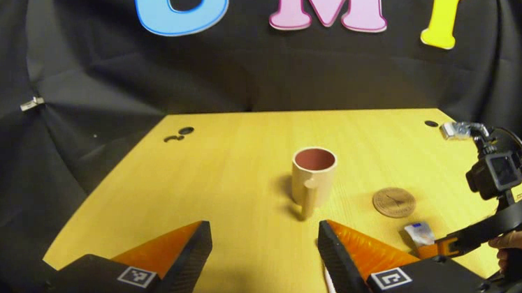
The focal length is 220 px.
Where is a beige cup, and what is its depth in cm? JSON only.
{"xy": [313, 158], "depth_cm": 41.4}
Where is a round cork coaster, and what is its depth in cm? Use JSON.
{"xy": [394, 201], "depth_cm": 36.6}
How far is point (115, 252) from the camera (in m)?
0.26
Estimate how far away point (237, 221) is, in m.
0.36
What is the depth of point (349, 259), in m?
0.09
